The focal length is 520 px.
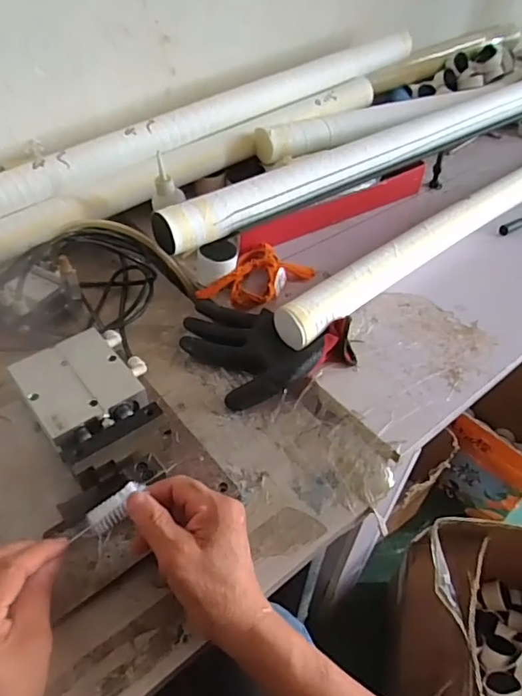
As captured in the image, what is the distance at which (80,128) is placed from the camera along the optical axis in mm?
741

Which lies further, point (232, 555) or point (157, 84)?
point (157, 84)

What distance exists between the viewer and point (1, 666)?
12.77 inches

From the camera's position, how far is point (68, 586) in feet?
1.36

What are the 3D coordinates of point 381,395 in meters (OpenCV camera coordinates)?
(0.129, 0.051, 0.554)

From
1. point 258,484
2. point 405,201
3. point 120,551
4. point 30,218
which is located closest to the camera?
point 120,551

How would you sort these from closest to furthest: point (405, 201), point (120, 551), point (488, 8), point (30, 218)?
point (120, 551) < point (30, 218) < point (405, 201) < point (488, 8)

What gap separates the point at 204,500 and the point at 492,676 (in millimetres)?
804

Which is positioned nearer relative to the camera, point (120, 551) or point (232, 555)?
point (232, 555)

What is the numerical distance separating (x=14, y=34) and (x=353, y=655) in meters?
1.06

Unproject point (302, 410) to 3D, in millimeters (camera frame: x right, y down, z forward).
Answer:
(44, 67, 550)

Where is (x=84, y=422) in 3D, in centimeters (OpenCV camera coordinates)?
(-16.5, 7.0, 48.3)

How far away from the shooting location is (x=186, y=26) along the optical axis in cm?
75.7

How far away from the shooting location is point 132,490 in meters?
0.41

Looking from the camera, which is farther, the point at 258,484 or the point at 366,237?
the point at 366,237

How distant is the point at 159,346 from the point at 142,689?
0.35 metres

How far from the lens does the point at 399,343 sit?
611 millimetres

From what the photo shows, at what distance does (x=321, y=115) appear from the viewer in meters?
0.83

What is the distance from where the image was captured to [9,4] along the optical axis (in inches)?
23.83

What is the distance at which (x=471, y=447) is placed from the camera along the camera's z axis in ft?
3.69

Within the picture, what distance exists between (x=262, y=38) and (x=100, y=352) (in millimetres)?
638

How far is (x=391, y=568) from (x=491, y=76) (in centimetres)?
108.5
